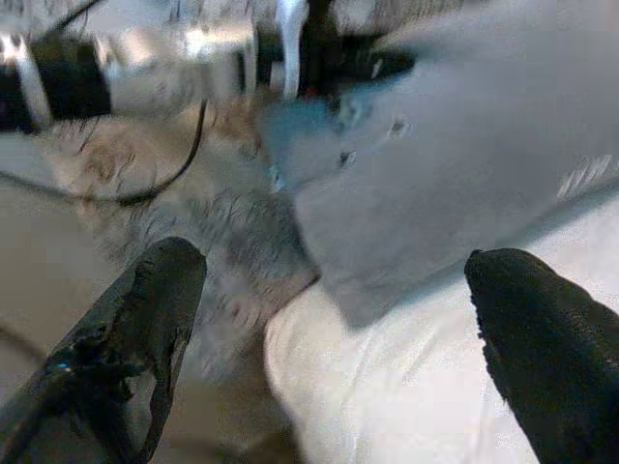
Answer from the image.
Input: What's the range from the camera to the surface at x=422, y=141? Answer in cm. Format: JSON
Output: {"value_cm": 34.0}
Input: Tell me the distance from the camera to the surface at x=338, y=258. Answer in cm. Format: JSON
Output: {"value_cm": 37.5}
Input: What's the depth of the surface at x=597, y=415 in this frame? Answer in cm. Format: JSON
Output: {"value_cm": 6.0}
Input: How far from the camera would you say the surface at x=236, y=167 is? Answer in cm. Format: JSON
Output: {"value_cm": 41.1}
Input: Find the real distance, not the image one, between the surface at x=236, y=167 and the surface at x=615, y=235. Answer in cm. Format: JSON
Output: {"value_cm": 36.2}
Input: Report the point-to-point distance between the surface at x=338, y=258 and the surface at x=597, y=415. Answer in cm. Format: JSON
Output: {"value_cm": 31.5}
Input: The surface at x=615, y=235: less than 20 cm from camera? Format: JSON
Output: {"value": false}
